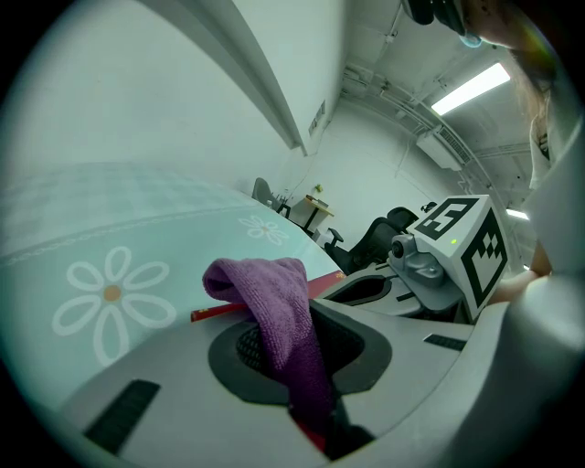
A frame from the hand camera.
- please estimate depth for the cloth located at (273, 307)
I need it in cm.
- about 6.4 centimetres
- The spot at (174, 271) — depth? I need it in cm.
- about 15.2 centimetres
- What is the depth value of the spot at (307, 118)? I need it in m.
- about 1.387 metres
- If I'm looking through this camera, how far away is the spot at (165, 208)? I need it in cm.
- about 24.7 centimetres
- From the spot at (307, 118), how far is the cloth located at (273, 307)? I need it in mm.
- about 1954 millimetres
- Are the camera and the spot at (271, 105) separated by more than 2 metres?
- nope
